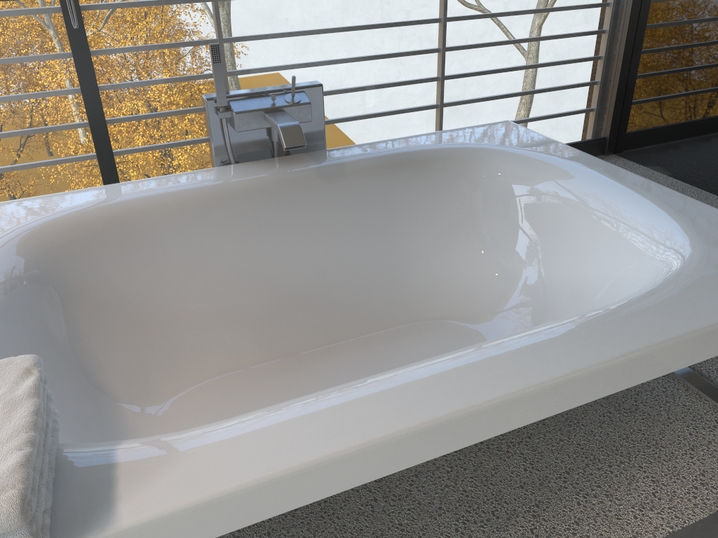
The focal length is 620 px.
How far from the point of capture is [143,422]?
1.65 m

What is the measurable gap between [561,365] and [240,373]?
105 cm

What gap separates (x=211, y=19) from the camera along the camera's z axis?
50.2 ft

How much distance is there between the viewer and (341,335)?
199 cm

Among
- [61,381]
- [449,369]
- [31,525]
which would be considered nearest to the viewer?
[31,525]

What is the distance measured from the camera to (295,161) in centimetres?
205

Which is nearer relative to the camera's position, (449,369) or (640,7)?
(449,369)

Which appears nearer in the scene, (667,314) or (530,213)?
(667,314)

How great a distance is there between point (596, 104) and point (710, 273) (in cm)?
617

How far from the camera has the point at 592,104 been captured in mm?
6881

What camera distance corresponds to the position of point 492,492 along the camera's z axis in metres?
1.47

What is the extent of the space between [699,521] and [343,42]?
3490 millimetres

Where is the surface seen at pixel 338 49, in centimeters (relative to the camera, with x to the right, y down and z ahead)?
(-14, -142, 412)

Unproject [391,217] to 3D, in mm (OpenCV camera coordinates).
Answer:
(110, -153, 2099)

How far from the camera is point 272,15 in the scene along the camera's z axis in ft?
12.7

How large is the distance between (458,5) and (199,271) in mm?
3291

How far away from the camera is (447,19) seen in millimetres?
5884

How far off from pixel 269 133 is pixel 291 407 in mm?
1290

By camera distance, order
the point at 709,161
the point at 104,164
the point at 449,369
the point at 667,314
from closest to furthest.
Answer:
the point at 449,369 < the point at 667,314 < the point at 104,164 < the point at 709,161

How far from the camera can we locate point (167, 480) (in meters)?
0.89

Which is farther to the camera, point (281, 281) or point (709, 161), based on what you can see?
point (709, 161)

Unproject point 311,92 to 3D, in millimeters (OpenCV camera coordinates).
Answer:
(-159, -573, 2095)

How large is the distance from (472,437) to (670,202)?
1.03 metres
